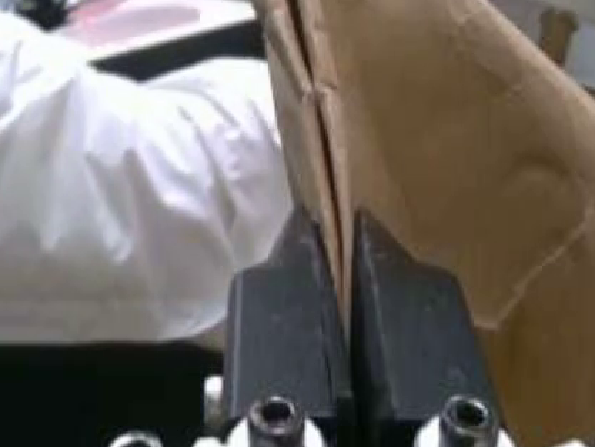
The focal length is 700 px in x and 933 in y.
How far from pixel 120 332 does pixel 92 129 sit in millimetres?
175

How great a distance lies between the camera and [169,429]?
847 millimetres

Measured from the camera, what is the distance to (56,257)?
2.280 feet

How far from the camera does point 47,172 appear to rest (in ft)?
2.202

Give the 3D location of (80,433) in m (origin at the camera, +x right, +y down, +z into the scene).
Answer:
(-0.252, 0.183, 0.783)

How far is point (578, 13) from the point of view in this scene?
0.844 m

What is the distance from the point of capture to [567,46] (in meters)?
0.941

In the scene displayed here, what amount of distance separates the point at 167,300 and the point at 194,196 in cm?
9.4

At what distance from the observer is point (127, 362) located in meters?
0.806

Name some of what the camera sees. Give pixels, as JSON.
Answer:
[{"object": "brown paper bag", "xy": [454, 156]}]

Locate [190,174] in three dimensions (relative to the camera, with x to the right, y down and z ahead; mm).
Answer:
(-117, -39, 746)

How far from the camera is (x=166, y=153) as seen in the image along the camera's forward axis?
0.730m

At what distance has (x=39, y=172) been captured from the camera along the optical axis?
666 millimetres
